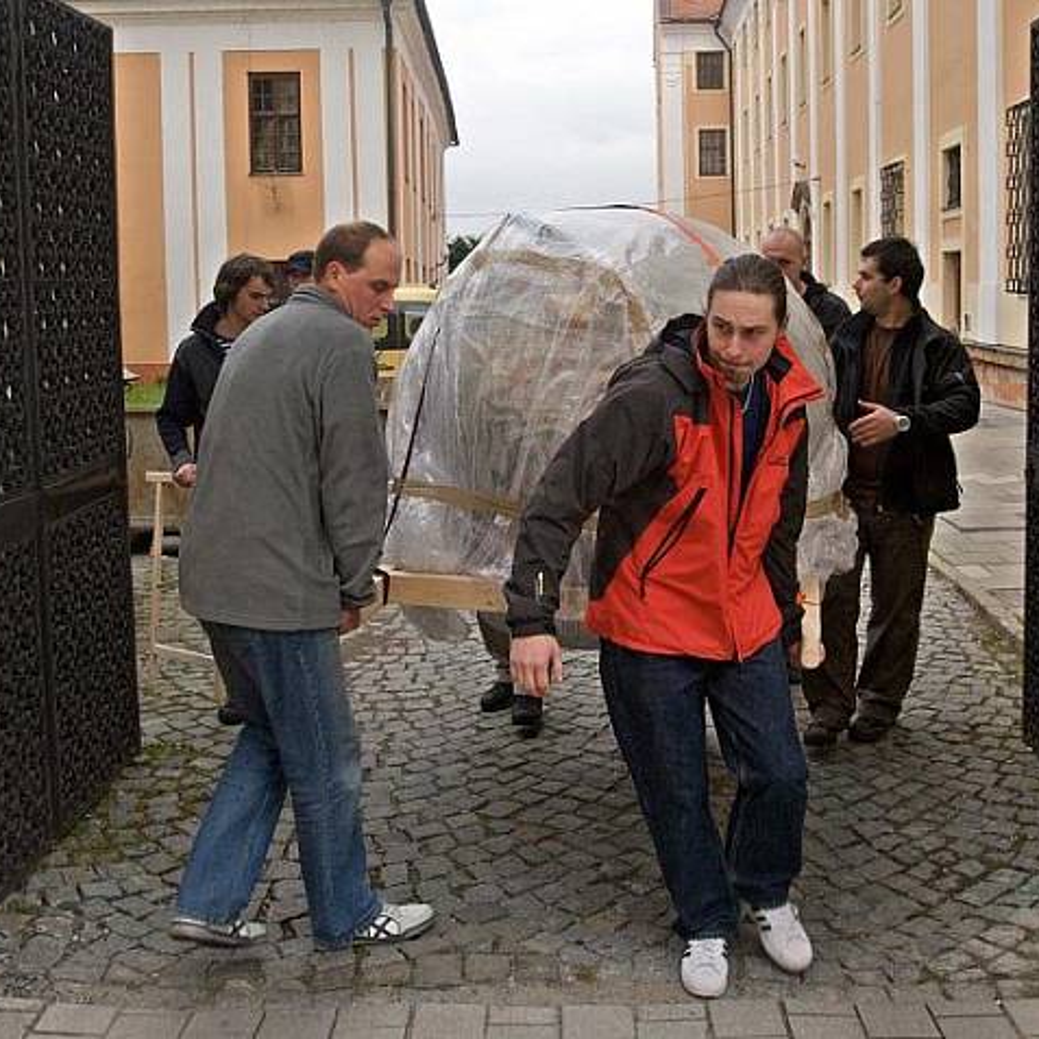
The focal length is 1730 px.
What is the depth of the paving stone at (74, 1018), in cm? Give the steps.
Endpoints: (38, 1018), (112, 1021)
Physical size ≈ 18.4 cm
Size in pixels = √((112 − 38)² + (1021 − 1018)²) = 74 px
Distance = focal length × physical size / size in pixels = 1730 × 18.4 / 74 = 430.2 cm
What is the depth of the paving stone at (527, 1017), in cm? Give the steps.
Endpoints: (488, 1019), (557, 1017)
Physical size ≈ 17.2 cm
Size in pixels = √((557 − 488)² + (1019 − 1017)²) = 69 px
Distance = focal length × physical size / size in pixels = 1730 × 17.2 / 69 = 431.2 cm
